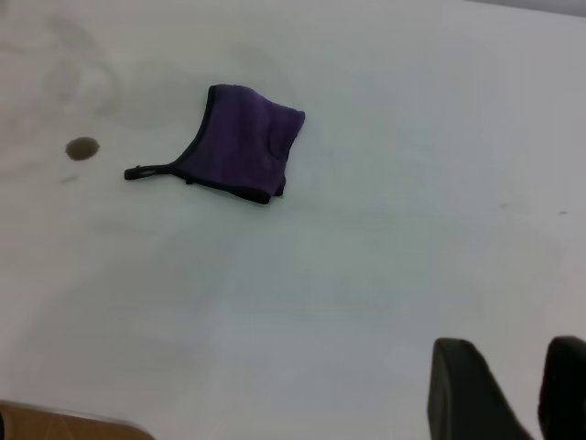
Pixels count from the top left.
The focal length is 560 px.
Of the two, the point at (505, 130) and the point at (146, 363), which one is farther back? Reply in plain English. That would be the point at (505, 130).
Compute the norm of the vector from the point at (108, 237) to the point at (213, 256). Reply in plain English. I'd say 4.0 inches.
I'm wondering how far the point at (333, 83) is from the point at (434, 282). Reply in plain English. Approximately 10.4 inches.
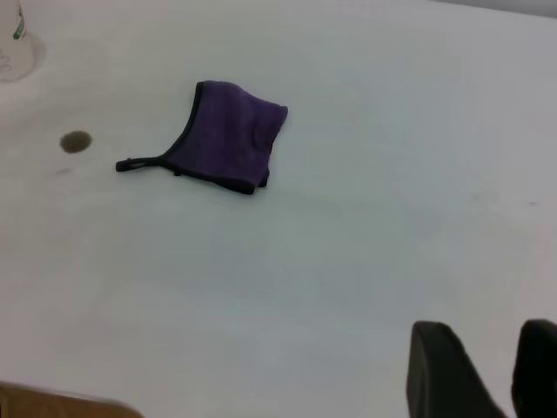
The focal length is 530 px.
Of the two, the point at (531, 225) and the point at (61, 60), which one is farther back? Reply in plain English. That would be the point at (61, 60).
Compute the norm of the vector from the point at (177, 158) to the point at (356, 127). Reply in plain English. I'd say 8.1 inches.
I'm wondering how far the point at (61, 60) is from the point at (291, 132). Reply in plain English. Approximately 11.6 inches.
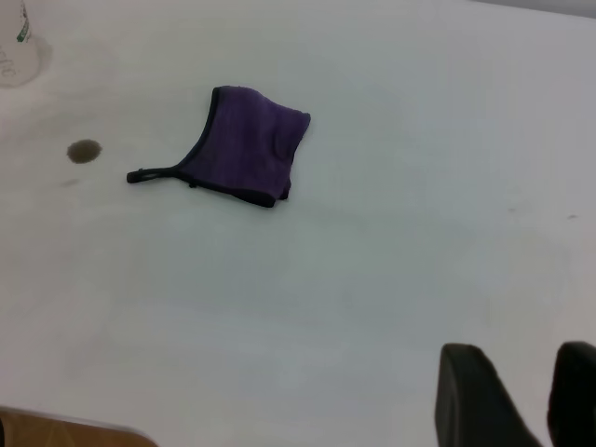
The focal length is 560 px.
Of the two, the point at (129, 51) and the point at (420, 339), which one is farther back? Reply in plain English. That would be the point at (129, 51).
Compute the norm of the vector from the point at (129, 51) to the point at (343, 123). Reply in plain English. I'd say 10.4 inches.
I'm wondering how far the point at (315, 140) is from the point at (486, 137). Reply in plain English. Approximately 7.2 inches.
